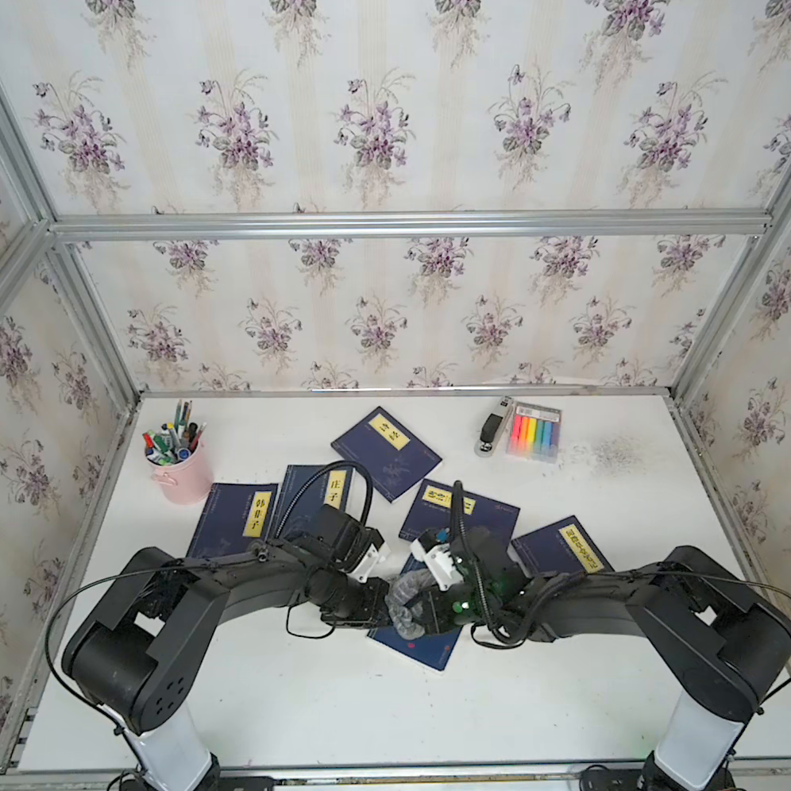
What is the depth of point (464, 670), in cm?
86.1
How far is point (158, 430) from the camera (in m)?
1.01
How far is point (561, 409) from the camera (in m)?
1.22
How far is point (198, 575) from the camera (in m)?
0.52
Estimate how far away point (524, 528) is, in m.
1.02
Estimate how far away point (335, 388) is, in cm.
127.5
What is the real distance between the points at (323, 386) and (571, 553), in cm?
61.7
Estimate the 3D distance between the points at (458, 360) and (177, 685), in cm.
90.9
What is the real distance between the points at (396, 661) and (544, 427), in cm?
55.6
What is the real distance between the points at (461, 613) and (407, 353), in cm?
60.3
